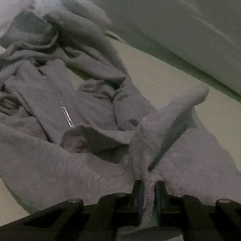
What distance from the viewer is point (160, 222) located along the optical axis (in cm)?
8.8

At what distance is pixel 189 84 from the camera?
1.334 feet

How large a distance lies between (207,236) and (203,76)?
43.4 centimetres

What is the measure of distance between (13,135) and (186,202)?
0.600ft

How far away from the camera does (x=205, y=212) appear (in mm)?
75

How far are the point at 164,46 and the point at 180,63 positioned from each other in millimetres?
53

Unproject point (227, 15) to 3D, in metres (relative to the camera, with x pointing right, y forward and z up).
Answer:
(0.196, 0.326, 0.206)

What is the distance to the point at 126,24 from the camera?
451 millimetres

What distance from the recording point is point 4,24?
1.345 ft

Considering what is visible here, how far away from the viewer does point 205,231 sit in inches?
2.37

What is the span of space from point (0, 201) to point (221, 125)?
364 mm

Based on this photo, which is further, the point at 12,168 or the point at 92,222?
the point at 12,168

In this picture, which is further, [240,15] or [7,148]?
[240,15]

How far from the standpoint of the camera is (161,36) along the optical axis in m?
0.432

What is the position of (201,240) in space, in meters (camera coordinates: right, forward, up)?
(0.024, 0.055, -0.039)

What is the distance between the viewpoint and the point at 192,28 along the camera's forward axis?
15.08 inches

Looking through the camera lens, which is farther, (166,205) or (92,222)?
(166,205)
